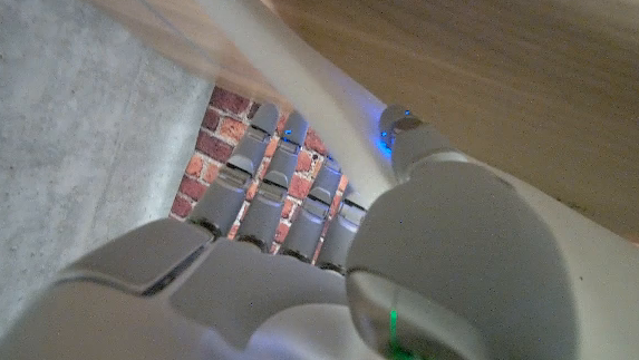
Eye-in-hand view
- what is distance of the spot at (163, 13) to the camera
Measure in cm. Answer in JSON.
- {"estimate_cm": 34.8}
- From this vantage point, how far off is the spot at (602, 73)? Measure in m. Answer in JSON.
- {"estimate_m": 0.141}
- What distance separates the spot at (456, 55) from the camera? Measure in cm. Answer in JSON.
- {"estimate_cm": 17.6}
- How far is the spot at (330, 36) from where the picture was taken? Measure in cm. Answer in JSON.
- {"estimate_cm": 22.0}
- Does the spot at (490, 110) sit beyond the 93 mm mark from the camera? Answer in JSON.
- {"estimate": true}
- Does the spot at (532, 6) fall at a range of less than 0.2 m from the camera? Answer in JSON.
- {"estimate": true}
